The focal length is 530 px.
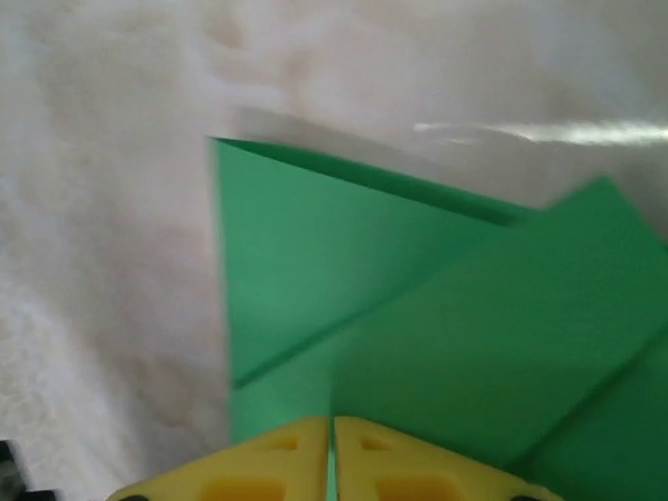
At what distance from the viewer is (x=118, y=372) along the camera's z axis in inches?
7.30

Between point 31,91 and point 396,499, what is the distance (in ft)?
0.590

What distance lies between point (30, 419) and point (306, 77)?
0.316m

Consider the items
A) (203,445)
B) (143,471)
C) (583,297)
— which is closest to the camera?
(583,297)

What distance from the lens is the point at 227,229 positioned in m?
0.111

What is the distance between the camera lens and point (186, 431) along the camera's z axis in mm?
156

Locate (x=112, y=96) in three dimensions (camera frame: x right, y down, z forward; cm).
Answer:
(-5.9, -4.1, 13.7)

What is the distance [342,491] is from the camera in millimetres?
66

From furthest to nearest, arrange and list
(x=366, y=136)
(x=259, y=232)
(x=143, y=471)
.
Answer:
(x=143, y=471), (x=259, y=232), (x=366, y=136)

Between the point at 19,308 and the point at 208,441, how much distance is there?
0.573ft

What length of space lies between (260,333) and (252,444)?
0.036 meters

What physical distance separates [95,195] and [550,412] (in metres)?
0.143

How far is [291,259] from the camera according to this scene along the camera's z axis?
0.099 metres

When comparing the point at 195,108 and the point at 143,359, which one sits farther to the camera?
the point at 143,359

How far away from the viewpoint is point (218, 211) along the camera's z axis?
0.374 ft

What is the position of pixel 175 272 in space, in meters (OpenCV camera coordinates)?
(-0.041, 0.006, 0.137)

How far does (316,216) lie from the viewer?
0.091 meters

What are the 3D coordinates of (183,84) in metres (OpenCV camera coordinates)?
(-0.033, -0.036, 0.113)

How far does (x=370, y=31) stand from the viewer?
7.7cm

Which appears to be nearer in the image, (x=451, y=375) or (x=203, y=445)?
(x=451, y=375)

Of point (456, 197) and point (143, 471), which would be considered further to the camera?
point (143, 471)

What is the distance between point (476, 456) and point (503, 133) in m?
0.046

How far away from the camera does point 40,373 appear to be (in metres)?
0.267
